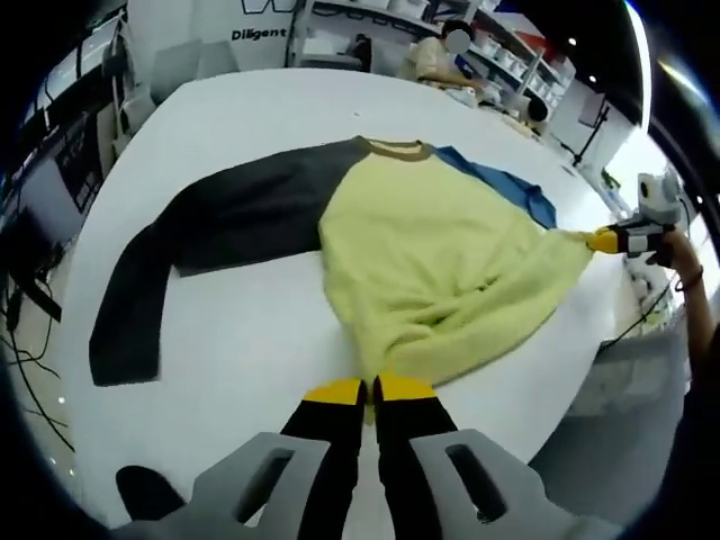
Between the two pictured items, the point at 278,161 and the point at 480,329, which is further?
the point at 278,161

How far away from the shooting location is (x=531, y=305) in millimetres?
209

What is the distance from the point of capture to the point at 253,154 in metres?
0.264

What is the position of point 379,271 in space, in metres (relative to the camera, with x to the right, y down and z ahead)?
(0.012, 0.002, 0.202)

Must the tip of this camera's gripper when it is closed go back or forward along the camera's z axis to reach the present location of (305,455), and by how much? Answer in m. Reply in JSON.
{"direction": "back", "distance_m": 0.074}

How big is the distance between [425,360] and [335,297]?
0.081 metres

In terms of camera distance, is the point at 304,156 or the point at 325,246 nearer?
the point at 325,246

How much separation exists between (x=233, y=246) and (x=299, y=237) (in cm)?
5.9

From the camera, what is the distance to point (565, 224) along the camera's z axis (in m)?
0.402

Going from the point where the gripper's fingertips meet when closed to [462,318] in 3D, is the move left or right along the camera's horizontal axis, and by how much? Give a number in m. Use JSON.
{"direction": "right", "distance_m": 0.081}

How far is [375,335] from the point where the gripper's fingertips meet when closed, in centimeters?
2.0

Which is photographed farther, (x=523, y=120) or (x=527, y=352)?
(x=523, y=120)

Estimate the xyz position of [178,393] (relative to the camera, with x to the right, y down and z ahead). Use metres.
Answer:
(-0.131, 0.086, 0.111)

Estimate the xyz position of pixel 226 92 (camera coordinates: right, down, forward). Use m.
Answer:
(-0.359, -0.458, 0.411)

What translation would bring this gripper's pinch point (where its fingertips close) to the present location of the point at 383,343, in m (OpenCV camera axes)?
(0.013, -0.008, 0.009)

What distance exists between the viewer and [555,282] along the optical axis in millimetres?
227

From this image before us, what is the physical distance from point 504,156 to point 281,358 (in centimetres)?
67.1

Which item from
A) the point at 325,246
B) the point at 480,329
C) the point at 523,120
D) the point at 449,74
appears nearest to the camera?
the point at 480,329

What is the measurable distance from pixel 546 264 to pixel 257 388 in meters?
0.311

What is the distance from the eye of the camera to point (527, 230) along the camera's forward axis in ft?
1.026

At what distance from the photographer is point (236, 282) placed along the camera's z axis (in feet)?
0.555

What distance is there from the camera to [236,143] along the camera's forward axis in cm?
27.4

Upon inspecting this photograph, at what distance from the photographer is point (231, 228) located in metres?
0.185

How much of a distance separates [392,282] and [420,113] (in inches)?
21.57

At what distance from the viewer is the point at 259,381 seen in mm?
135

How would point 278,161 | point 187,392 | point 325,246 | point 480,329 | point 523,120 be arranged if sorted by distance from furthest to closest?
point 523,120 → point 278,161 → point 325,246 → point 480,329 → point 187,392

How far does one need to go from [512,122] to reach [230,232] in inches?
55.10
